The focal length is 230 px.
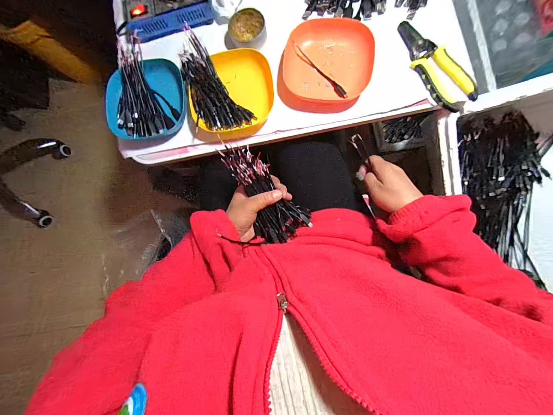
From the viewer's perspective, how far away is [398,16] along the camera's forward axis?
1.268 ft

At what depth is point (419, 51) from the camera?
37.6cm

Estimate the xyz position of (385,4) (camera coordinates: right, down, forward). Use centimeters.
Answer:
(18.3, -34.0, 39.0)

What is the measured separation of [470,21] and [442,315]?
0.890 metres

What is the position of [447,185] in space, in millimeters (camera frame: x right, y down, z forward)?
(311, -40, 422)

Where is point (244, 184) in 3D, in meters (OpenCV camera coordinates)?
(-0.051, -0.036, 0.364)

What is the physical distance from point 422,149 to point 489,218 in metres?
0.223

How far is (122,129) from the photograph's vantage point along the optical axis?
41.2 centimetres

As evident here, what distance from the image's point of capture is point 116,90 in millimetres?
410

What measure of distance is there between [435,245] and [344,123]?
223 millimetres

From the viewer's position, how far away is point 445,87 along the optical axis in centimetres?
36.4

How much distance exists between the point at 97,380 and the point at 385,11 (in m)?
0.625

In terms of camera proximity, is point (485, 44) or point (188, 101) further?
point (485, 44)

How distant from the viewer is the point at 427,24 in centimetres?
38.3

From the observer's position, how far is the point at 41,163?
0.976 meters

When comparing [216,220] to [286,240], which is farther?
[286,240]

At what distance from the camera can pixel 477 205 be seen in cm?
47.5

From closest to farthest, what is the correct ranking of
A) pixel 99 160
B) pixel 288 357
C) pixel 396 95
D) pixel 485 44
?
pixel 288 357 < pixel 396 95 < pixel 485 44 < pixel 99 160

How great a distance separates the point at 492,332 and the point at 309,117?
0.344 metres

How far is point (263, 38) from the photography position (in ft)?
1.350

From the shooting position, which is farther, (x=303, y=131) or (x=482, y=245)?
(x=303, y=131)

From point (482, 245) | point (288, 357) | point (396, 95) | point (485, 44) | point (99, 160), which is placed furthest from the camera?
point (99, 160)

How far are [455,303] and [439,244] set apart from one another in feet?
0.312
